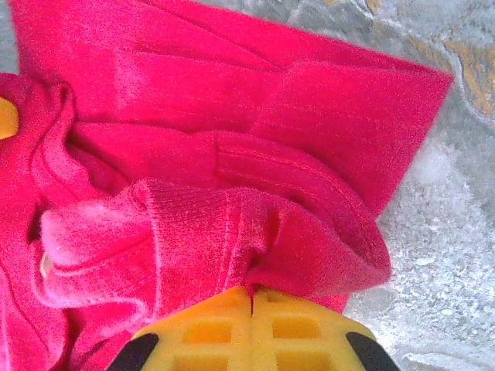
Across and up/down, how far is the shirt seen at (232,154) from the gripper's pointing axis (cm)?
left by 0.7; up by 3.2

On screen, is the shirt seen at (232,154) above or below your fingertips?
above

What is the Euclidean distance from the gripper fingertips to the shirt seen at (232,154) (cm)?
5.4

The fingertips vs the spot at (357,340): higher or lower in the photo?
higher

